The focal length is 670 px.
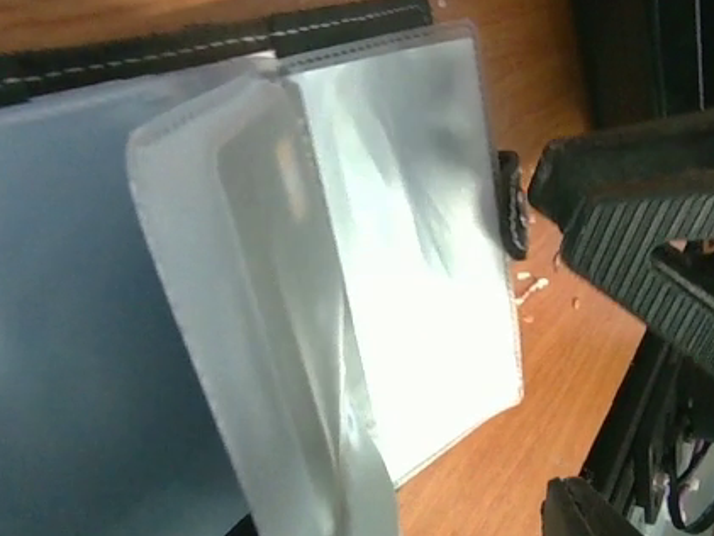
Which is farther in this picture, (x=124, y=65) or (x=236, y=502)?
(x=236, y=502)

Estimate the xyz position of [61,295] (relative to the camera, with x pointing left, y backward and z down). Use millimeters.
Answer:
(39, -93, 4)

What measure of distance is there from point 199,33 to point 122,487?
71 millimetres

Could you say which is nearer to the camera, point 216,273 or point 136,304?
point 216,273

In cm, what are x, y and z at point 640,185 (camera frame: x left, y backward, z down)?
(-5.1, -11.5, -1.5)

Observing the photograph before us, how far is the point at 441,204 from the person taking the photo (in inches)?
5.29

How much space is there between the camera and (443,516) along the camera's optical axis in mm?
186

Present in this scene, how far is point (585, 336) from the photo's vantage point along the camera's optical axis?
0.280 meters

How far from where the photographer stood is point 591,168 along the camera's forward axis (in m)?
0.130

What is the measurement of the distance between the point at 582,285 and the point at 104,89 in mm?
223

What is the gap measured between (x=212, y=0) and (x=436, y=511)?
0.141 metres

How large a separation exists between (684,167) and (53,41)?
0.114 m

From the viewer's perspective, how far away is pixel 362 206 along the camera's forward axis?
0.122m

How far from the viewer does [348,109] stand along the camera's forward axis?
0.387 ft

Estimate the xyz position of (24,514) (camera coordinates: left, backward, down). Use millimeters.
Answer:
(43, -90, 32)

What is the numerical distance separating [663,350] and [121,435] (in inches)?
14.91

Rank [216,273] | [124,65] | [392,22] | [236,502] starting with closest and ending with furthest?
[216,273] → [124,65] → [236,502] → [392,22]

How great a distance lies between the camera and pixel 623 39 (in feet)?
0.727

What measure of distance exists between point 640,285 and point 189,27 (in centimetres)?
8.9

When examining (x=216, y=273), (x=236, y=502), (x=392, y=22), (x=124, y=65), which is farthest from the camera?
(x=392, y=22)

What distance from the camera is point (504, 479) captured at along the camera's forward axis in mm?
220

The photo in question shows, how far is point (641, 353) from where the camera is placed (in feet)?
1.257
